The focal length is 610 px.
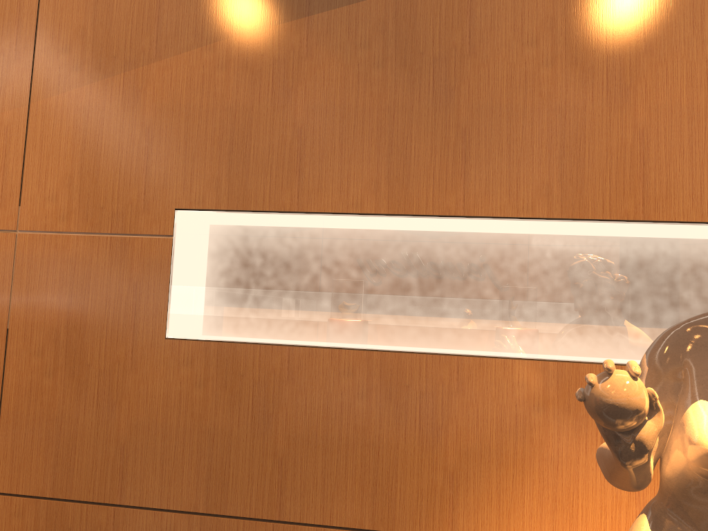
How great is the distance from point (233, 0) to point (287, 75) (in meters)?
0.32

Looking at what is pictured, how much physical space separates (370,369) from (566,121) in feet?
3.03

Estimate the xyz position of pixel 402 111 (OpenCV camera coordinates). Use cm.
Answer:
(15, -47, 185)

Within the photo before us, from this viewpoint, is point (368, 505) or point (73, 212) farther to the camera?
point (73, 212)

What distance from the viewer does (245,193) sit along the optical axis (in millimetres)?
1901

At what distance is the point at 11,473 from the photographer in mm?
1929

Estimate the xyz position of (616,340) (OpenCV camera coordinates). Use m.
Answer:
(0.73, 0.21, 1.72)

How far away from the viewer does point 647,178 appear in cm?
174

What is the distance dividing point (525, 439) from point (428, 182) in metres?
0.79

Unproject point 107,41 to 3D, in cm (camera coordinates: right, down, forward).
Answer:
(-81, -74, 202)

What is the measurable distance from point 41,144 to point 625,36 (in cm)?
185

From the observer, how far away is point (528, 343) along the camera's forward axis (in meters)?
1.75

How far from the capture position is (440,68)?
1850 mm

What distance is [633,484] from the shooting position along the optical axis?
3.54ft

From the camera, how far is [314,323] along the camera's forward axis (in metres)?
1.84

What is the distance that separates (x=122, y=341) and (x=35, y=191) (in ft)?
1.91

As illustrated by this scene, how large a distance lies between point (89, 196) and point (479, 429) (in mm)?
1409

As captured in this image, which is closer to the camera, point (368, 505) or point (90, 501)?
point (368, 505)

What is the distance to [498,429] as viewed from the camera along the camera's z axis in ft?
5.69

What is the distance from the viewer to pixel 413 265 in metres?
1.81
